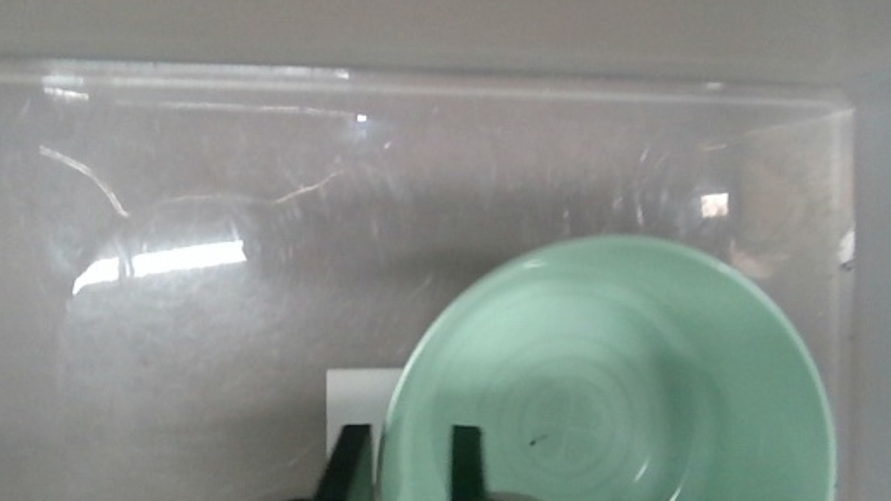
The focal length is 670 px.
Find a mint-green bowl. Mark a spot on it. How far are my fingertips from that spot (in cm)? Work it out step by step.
Where the fingertips would meet: pixel (408, 492), depth ≈ 16.4 cm
Mint-green bowl: pixel (636, 382), depth ≈ 21.9 cm
Ahead = object depth - fingertip depth = 21.9 - 16.4 = 5.5 cm
Right of the fingertips ≈ 7.1 cm
Down from the fingertips ≈ -1.5 cm
Straight-line distance = √(ahead² + right² + down²) = √(5.5² + 7.1² + (-1.5)²) = 9.1 cm
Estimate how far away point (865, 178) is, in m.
0.23
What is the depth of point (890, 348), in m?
0.22
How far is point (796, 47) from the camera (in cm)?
18.7
